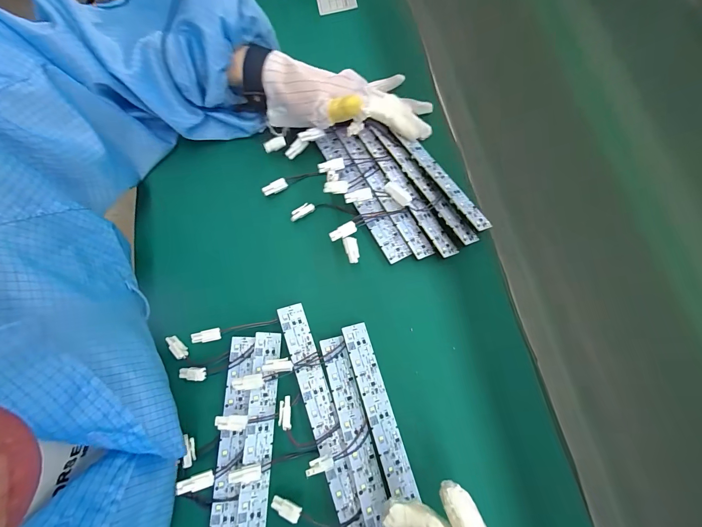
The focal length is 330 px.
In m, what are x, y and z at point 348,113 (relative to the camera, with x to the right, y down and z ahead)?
(-0.002, -0.131, 0.288)

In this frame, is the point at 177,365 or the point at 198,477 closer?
the point at 198,477

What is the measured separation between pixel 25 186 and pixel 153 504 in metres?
0.23

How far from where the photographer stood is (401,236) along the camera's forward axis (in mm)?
325

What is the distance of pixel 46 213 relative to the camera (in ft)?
0.73

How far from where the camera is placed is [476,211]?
0.32 meters

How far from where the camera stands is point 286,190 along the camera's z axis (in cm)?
35.7

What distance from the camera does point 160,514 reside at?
24.2cm

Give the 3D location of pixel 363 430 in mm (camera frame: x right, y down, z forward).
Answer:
(10, 144, 285)

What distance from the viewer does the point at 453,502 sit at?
0.645 ft

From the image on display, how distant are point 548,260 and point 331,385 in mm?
386

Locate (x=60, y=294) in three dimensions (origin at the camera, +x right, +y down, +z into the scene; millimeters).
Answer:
(-185, 19, 210)

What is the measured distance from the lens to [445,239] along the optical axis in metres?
0.32

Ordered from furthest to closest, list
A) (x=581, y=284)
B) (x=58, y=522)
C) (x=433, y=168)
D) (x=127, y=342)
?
(x=581, y=284)
(x=433, y=168)
(x=127, y=342)
(x=58, y=522)

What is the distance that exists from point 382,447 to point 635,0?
67.0cm

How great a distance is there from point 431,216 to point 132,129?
1.051 ft

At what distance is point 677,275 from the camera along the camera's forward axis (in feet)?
1.40

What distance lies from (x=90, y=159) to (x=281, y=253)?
0.591ft

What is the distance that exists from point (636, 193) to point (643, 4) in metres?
0.27

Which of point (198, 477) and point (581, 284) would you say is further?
point (581, 284)

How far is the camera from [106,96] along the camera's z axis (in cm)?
31.8

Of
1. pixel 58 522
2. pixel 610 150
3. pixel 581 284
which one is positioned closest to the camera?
pixel 58 522

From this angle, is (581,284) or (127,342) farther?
(581,284)
